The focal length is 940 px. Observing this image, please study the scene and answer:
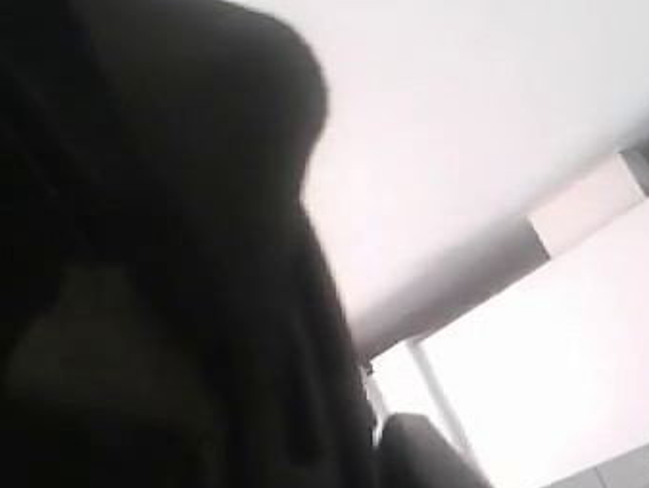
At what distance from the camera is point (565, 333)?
6.646 ft

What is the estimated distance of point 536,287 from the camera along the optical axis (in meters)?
2.072

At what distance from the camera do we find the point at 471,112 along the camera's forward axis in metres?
1.520

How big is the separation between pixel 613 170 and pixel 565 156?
222 millimetres

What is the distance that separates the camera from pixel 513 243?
2.153 metres

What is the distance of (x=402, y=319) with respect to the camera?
224.1cm

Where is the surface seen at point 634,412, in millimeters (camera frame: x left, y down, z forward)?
(-628, 341, 1934)

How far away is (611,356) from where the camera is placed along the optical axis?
196.3cm

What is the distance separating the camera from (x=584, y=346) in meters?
1.998

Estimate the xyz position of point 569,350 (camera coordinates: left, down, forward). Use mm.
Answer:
(-519, 227, 2018)

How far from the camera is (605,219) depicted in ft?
6.657

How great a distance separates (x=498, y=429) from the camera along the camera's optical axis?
2.121 m

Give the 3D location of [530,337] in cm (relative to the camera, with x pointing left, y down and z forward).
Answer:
(-45.1, 20.4, 207.6)
